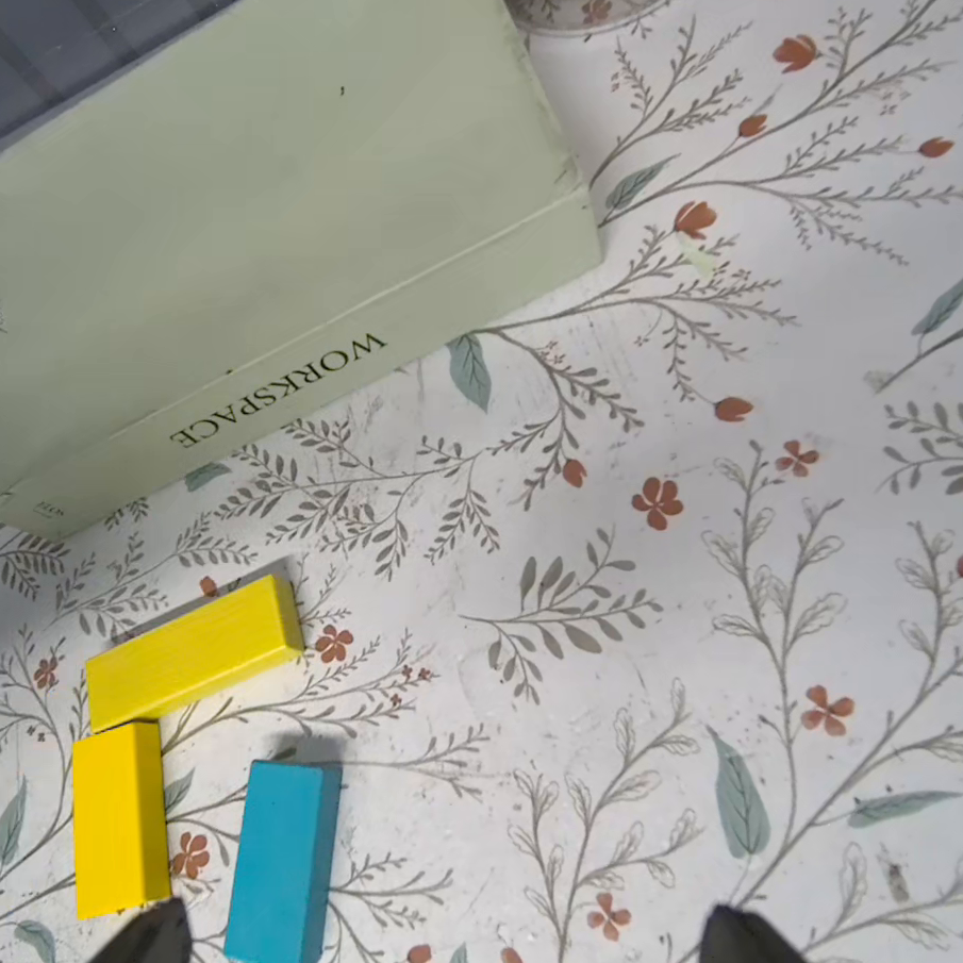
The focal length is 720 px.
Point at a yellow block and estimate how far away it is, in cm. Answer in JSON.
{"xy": [239, 636], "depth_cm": 27.0}
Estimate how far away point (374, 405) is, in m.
0.30
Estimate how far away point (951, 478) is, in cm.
22.1
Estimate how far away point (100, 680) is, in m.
0.29
